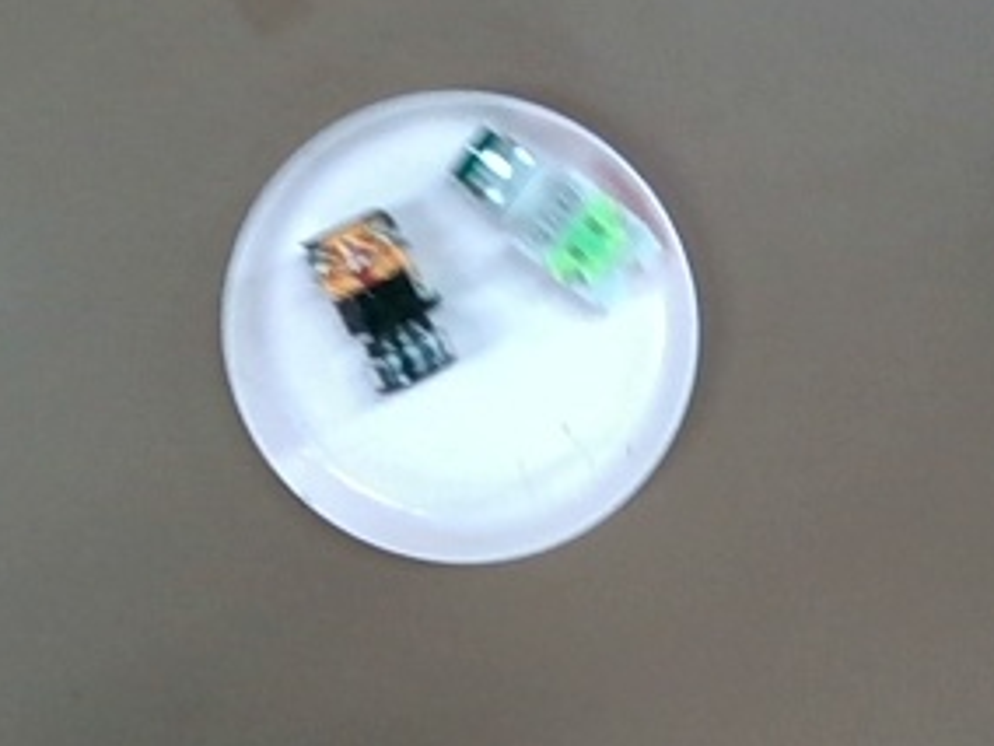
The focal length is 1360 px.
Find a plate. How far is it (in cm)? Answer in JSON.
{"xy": [530, 439], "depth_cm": 55.5}
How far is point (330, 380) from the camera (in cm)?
54.4
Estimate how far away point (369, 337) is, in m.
0.521
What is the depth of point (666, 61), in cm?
52.6
